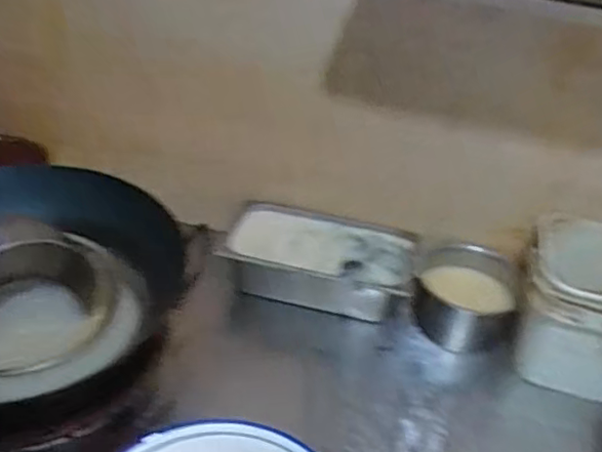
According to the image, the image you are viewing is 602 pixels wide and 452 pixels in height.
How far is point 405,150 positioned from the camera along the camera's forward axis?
101.7cm

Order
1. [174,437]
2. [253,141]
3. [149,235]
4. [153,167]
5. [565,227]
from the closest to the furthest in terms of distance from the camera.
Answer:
[174,437] < [149,235] < [565,227] < [253,141] < [153,167]

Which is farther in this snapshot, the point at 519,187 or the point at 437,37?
the point at 519,187

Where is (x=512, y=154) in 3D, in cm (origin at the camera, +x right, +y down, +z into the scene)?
(32.9, -11.1, 97.4)

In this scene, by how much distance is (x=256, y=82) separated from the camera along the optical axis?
101.8 centimetres

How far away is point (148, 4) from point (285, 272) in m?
0.487

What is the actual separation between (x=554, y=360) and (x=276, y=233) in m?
0.505

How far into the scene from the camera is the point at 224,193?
46.53 inches

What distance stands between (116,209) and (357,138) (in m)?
0.397

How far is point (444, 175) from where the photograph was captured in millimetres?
1030

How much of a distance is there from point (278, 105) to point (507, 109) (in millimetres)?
354

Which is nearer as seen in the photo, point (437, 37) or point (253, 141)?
point (437, 37)

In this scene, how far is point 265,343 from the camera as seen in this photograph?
3.454 ft

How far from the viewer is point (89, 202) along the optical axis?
892 millimetres

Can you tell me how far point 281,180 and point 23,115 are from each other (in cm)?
52.8

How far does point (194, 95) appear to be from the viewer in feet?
3.688

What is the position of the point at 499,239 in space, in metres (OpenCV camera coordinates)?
(0.342, 0.023, 1.068)

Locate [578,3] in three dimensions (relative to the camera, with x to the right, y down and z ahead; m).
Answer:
(0.356, -0.284, 0.810)

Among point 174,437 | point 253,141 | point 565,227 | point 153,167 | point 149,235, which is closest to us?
point 174,437

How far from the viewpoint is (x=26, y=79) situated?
119.2cm

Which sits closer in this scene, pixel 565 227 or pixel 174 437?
pixel 174 437

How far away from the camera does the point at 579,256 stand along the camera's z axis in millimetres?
1032

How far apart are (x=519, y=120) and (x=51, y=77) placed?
834 mm
